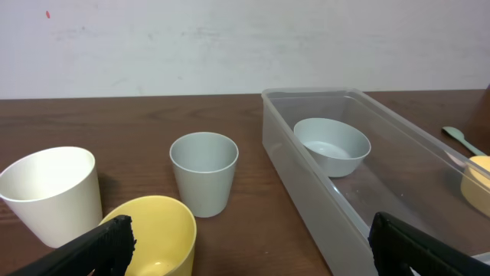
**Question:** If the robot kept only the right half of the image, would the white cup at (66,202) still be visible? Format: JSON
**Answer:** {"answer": "no"}

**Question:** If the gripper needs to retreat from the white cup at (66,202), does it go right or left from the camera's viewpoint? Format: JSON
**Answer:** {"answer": "right"}

